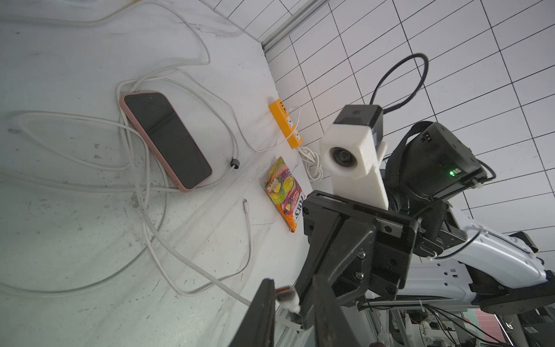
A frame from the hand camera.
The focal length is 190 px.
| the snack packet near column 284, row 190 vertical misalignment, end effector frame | down 17.9 cm |
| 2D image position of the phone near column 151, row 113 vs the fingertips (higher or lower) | higher |
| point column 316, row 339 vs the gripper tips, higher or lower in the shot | lower |
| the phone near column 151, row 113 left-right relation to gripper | left |
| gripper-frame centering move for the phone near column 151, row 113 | left 19.5 cm, up 3.3 cm |
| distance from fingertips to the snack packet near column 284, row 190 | 41.3 cm |
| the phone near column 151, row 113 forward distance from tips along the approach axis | 22.9 cm |
